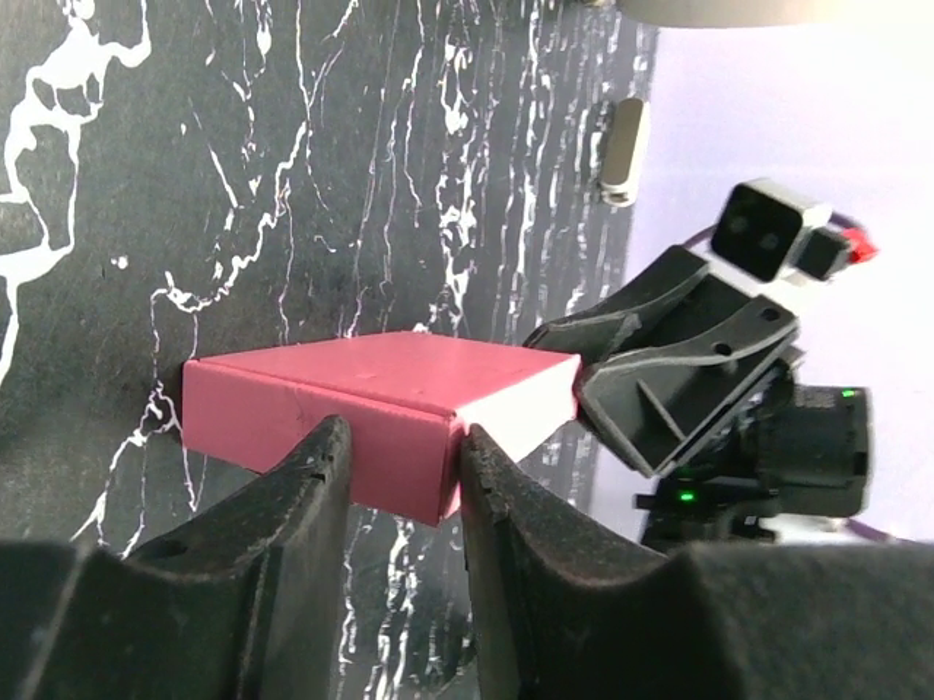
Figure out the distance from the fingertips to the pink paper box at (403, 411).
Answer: 1.1 centimetres
